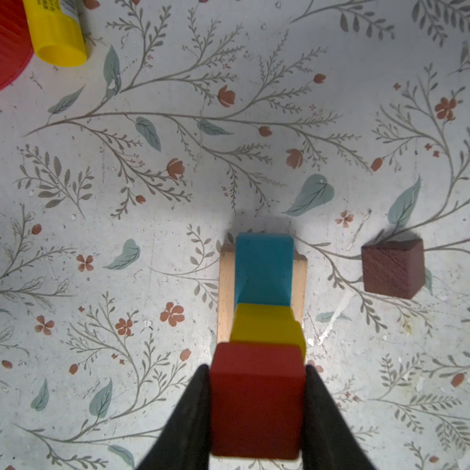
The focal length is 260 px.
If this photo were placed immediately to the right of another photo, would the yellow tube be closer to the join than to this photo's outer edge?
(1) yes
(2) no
(1)
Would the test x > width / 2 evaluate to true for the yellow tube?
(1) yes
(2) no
(2)
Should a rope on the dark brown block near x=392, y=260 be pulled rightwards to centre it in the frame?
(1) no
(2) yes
(1)
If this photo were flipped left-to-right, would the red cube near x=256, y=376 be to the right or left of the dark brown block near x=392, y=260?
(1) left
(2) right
(2)
